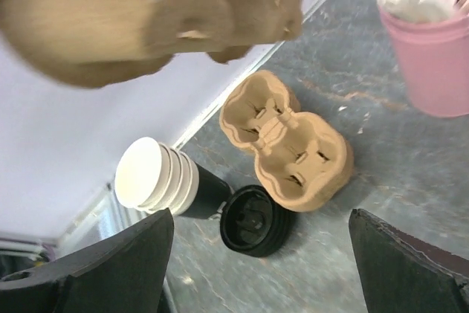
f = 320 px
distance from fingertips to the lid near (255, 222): 0.274 metres
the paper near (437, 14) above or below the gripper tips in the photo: Above
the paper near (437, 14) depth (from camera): 0.250 metres
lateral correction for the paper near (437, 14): Right
